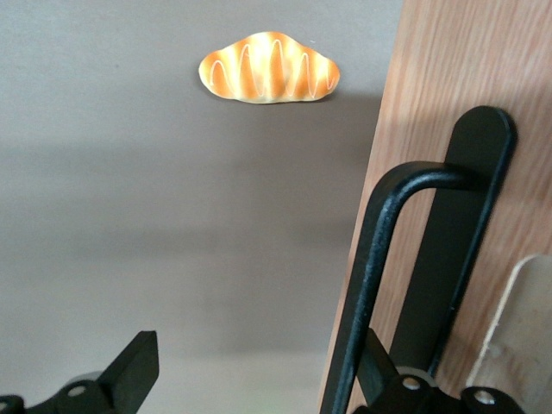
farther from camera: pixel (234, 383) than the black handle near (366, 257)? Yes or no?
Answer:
yes
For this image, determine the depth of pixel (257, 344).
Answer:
0.448 meters
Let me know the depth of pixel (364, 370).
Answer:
0.128 meters
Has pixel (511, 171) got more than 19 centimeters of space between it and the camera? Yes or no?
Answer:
no
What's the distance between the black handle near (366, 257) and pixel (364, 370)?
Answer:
0.047 meters
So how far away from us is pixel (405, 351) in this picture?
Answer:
0.152 meters
